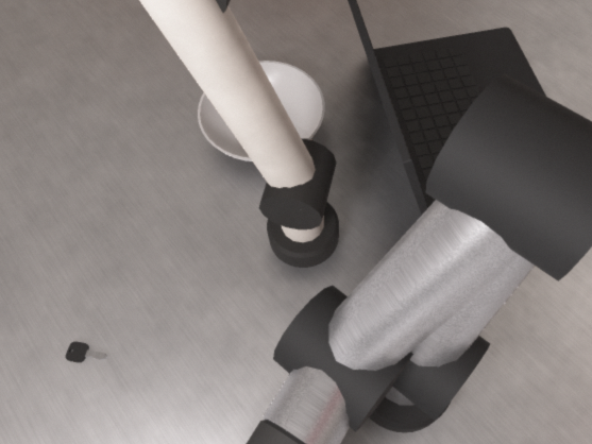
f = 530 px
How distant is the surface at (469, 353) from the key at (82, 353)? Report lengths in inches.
They're about 15.9 inches apart.
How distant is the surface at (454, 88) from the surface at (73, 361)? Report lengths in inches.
They're about 22.4 inches apart.
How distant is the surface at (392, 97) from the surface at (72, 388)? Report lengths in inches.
They're about 20.2 inches apart.
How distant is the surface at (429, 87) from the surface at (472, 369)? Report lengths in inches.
They're about 17.3 inches apart.
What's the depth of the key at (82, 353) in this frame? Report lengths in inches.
It's about 22.6 inches away.
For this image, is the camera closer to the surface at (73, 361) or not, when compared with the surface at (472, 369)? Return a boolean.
false
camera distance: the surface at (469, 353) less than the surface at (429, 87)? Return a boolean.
true
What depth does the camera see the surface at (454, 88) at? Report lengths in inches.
About 27.6 inches.
